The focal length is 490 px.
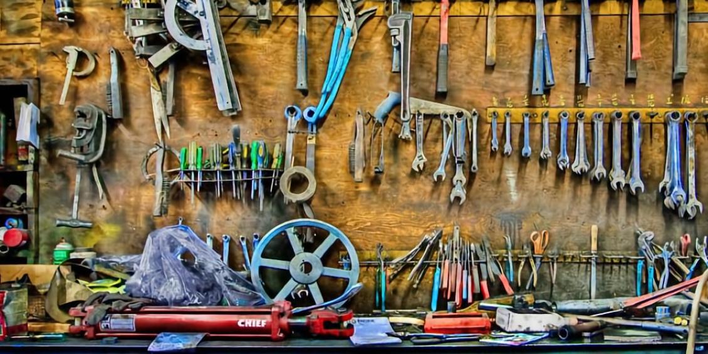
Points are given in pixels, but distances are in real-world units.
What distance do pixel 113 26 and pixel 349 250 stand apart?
1.55 m

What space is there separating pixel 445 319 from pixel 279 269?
0.78 meters

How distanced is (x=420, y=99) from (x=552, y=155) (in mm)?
662

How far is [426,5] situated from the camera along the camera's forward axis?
2309 mm

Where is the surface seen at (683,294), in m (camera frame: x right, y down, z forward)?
(1.40, 0.50, 2.09)

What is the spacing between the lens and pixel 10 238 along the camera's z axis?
2.24 m

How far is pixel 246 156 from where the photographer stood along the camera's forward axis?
223cm

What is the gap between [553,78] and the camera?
2.28m

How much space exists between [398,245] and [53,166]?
1.69 metres

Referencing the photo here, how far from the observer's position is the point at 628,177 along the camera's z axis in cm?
223

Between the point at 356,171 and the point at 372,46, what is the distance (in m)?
0.60

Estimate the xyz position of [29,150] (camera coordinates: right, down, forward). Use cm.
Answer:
(-154, -13, 233)

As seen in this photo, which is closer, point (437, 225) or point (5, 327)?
point (5, 327)

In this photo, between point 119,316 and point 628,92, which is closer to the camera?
point 119,316

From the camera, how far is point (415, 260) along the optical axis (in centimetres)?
227

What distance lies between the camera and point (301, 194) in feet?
7.16

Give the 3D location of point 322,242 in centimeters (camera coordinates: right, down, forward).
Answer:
(-14, 29, 218)

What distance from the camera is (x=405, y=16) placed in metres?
2.17

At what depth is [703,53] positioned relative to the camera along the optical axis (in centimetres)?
229

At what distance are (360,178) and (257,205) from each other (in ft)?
1.65

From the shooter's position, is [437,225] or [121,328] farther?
[437,225]
